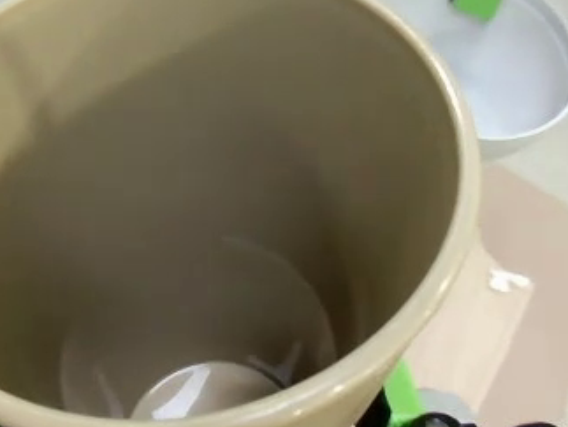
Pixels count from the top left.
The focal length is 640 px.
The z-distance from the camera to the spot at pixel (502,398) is 50.2cm.
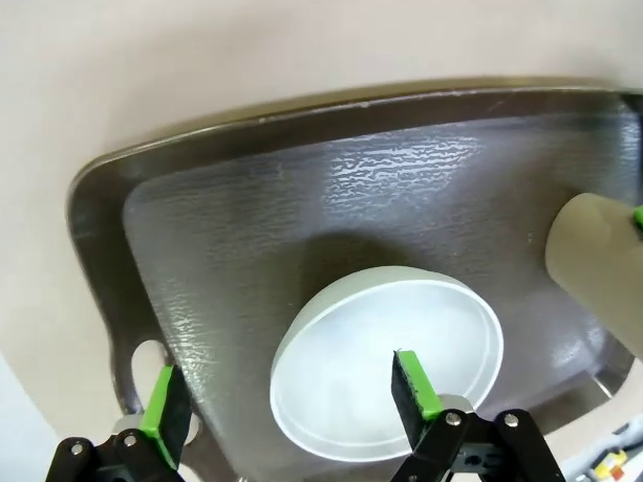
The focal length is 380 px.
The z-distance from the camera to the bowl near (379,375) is 21.1cm.
